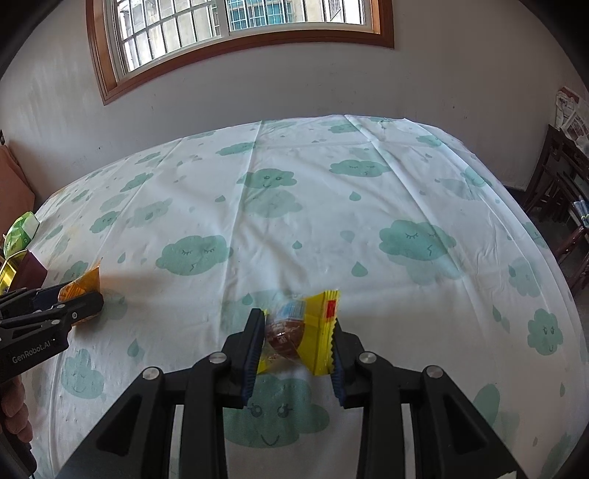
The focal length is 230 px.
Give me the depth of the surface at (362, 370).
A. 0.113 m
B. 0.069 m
B
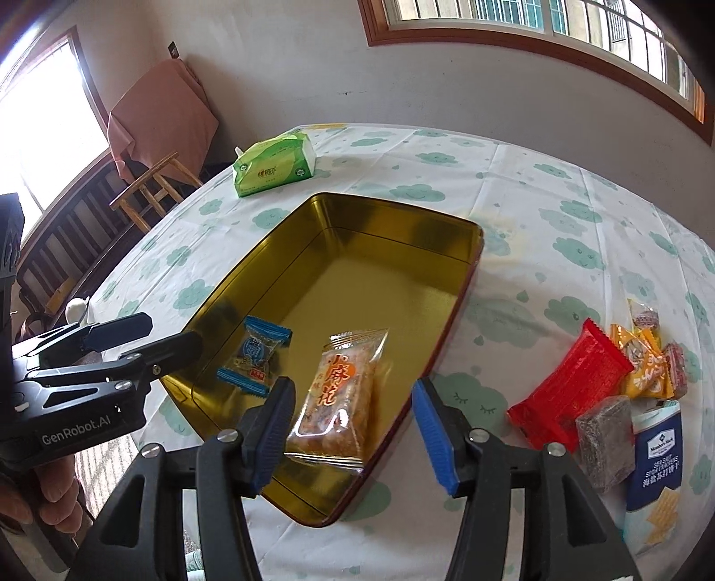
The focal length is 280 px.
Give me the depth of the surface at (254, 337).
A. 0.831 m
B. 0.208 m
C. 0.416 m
B
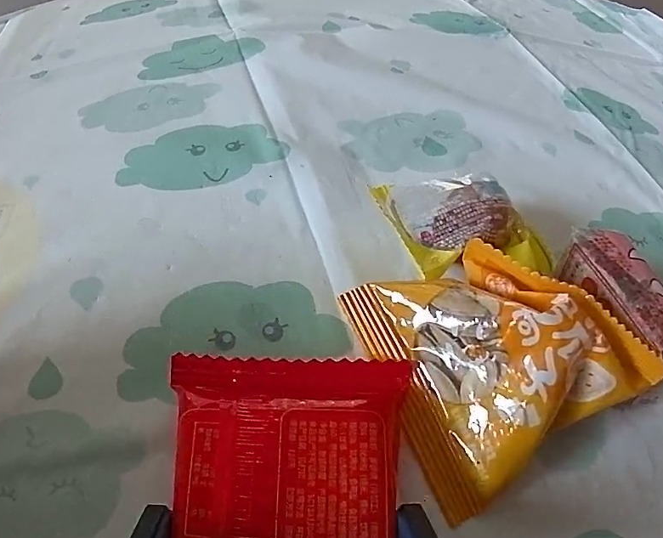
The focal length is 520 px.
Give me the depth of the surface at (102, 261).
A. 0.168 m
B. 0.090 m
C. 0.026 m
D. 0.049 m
A
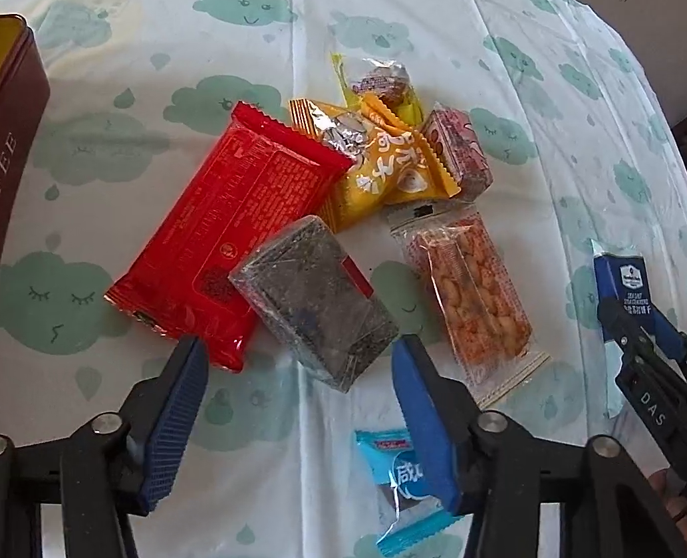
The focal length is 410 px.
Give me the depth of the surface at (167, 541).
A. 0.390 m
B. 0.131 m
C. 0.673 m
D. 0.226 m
B
